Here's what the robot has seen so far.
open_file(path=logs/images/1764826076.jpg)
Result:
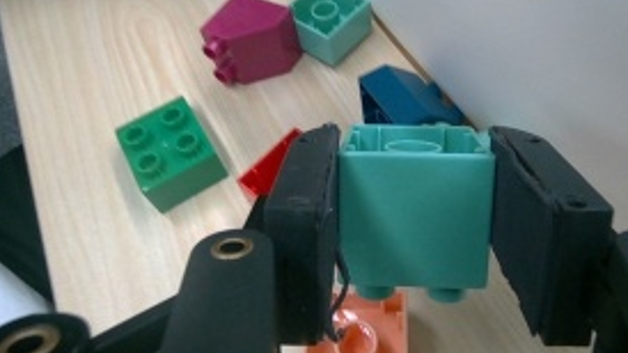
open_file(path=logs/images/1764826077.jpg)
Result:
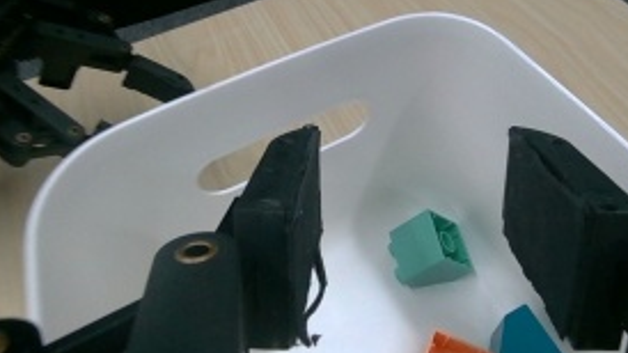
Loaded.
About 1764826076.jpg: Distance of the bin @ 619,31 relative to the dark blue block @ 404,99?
They're about 9.2 cm apart.

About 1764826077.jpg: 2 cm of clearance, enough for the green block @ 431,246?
no

